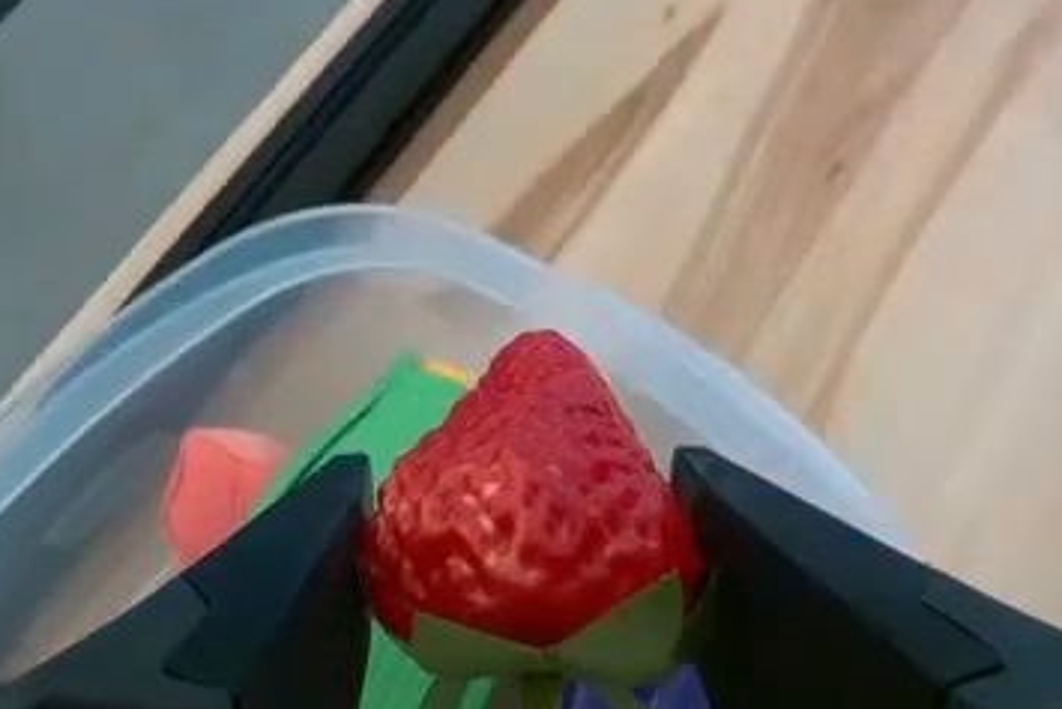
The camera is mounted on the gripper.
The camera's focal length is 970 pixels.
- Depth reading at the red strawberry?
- Approx. 3.2 inches.
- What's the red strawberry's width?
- Approx. 1.1 inches.
